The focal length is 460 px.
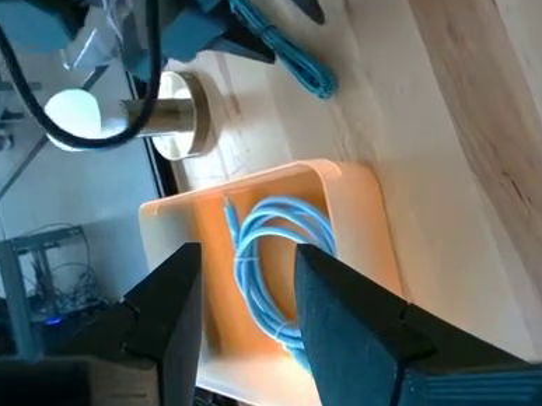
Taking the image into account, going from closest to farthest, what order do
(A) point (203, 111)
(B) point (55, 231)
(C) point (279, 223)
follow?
(C) point (279, 223) < (A) point (203, 111) < (B) point (55, 231)

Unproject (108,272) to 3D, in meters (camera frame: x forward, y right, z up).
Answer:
(2.840, -1.056, -0.450)

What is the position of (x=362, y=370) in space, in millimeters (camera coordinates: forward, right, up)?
(73, 14, -26)

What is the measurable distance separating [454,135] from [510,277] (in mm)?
93

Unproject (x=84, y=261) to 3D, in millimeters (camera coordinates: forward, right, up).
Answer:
(3061, -1313, -410)

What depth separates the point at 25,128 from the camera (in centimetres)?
357.5

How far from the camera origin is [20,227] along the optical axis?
401.2 centimetres

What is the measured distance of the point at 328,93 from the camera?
352 mm

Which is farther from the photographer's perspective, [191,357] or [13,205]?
[13,205]

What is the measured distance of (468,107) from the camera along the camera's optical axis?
29.3cm

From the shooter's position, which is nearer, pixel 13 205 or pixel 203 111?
pixel 203 111

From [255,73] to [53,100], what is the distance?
0.628 ft

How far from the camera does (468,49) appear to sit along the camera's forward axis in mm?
287

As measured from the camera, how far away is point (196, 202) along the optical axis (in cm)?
46.7

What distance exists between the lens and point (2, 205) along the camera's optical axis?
427.0 cm

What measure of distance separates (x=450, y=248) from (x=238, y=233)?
193 mm

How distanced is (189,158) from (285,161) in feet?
0.49

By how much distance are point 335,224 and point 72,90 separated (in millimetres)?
279

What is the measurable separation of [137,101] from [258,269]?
0.21 m

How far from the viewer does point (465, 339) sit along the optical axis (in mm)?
67

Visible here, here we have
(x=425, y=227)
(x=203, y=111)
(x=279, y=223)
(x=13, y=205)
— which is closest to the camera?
(x=425, y=227)

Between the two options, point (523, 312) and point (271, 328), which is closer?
point (523, 312)

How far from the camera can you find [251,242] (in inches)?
16.93
